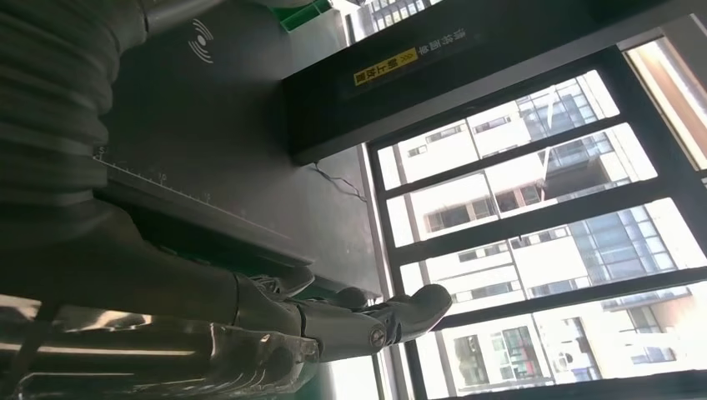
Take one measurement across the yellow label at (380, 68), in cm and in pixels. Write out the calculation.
Physical size ≈ 9.2 cm
Edges: (354, 80), (416, 53)
Apparent size = √((416 - 354)² + (80 - 53)²) = 68 px
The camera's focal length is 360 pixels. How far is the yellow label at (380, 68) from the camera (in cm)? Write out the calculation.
Distance from the camera = focal length × physical size / apparent size = 360 × 9.2 / 68 = 48.7 cm
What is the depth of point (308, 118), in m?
0.529
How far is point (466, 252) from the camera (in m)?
3.057
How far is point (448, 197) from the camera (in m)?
3.311
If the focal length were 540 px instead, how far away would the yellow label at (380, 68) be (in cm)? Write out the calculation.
Distance from the camera = focal length × physical size / apparent size = 540 × 9.2 / 68 = 73.1 cm
